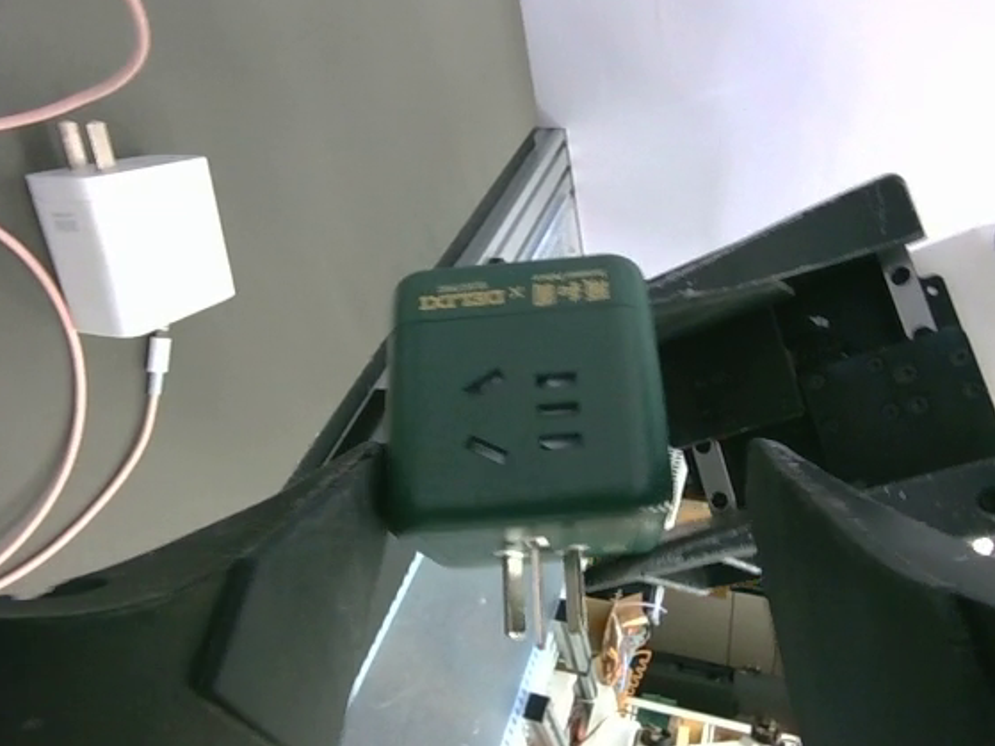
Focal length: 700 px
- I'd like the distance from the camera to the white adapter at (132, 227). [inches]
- About 9.4 in.
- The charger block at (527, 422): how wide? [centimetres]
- About 5.3 cm.
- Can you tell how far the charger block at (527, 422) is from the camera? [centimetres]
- About 13.3 cm.
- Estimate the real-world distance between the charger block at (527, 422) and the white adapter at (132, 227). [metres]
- About 0.186 m.
